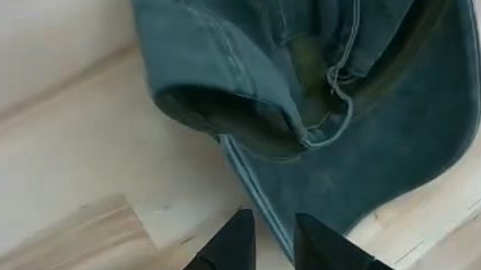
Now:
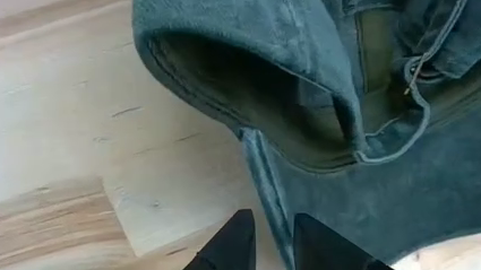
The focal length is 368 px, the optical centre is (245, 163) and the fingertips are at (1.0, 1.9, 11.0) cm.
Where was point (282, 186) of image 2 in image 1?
[254, 172]
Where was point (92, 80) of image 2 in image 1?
[106, 122]
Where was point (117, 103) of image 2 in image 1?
[126, 135]
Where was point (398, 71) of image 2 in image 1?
[324, 78]
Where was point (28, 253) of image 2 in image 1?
[78, 258]
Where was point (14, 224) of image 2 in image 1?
[65, 237]
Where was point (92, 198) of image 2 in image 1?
[118, 209]
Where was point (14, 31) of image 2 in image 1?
[50, 96]
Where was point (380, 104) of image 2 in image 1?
[319, 102]
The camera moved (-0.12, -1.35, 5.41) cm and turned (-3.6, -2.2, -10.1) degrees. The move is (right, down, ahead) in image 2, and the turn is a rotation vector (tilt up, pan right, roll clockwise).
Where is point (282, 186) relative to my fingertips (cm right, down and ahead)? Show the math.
In image 1: (254, 172)
Lens distortion: small
Corrected for the turn = (254, 172) rotated by (3.6, 2.2, 10.1) degrees = (268, 152)
Shift in y = 152 - 186 = -34 px
Pixels from centre = 152 - 163 = -11 px
Depth = (focal length × move down - pixels from centre × move ahead) / shift = (368 × (-1.35) - (-11) × 5.41) / (-34) = (-496.8 - (-59.51)) / (-34) = -437.29 / (-34) = 12.9 cm
Right of the camera = (x - centre x) × depth / focal length = (282 - 245) × 12.9 / 368 = 1.3 cm
Down from the camera = (y - centre y) × depth / focal length = (186 - 163) × 12.9 / 368 = 0.8 cm
From the fingertips = (right, down, depth) - fingertips = (1.3, 0.8, 12.9) - (1.0, 1.9, 11.0) = (0.3, -1.1, 1.9) cm
Would the fingertips close on that exact spot? no
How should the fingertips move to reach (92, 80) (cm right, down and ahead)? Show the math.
In image 1: (106, 122)
Lens distortion: small
Corrected for the turn = (106, 122) rotated by (3.6, 2.2, 10.1) degrees = (132, 77)
Shift in x = 132 - 92 = 40 px
Pixels from centre = 132 - 245 = -113 px
Depth = (focal length × move right - pixels from centre × move ahead) / shift = (368 × (-0.12) - (-113) × 5.41) / 40 = (-44.16 - (-611.33)) / 40 = 567.17 / 40 = 14.2 cm
Right of the camera = (x - centre x) × depth / focal length = (92 - 245) × 14.2 / 368 = -5.9 cm
Down from the camera = (y - centre y) × depth / focal length = (80 - 163) × 14.2 / 368 = -3.2 cm
From the fingertips = (right, down, depth) - fingertips = (-5.9, -3.2, 14.2) - (1.0, 1.9, 11.0) = (-6.9, -5.1, 3.2) cm
Would the fingertips close on that exact spot? no
